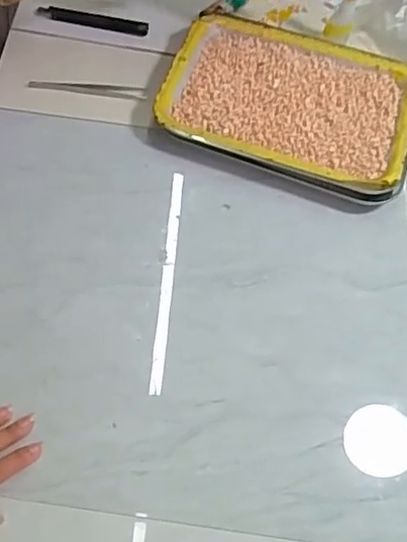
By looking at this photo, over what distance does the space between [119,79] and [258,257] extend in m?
0.26

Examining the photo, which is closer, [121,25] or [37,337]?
[37,337]

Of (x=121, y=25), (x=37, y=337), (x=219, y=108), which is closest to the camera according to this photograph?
(x=37, y=337)

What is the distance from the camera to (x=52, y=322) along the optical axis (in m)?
0.51

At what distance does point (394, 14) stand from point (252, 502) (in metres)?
0.57

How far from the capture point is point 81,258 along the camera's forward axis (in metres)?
0.55

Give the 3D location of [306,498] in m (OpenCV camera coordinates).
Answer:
(0.077, 0.178, 0.472)

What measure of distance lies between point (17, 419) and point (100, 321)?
11.1cm

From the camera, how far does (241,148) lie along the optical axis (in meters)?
0.60

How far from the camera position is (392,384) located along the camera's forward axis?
530 millimetres

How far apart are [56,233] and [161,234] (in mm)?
101

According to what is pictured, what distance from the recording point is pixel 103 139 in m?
0.62

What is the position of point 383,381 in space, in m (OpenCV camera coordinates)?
(0.149, 0.095, 0.530)

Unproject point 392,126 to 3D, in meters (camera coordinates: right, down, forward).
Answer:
(0.187, -0.145, 0.646)

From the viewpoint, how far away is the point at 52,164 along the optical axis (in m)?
0.60

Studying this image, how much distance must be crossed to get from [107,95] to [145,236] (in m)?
0.18

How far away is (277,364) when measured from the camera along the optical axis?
1.711 ft

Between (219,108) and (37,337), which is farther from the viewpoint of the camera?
(219,108)

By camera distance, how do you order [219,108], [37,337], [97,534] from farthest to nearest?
[219,108] > [37,337] > [97,534]

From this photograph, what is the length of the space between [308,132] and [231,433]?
318mm

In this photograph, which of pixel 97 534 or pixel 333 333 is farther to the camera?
pixel 333 333

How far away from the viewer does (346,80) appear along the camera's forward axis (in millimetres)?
670

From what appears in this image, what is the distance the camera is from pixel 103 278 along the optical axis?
21.25 inches
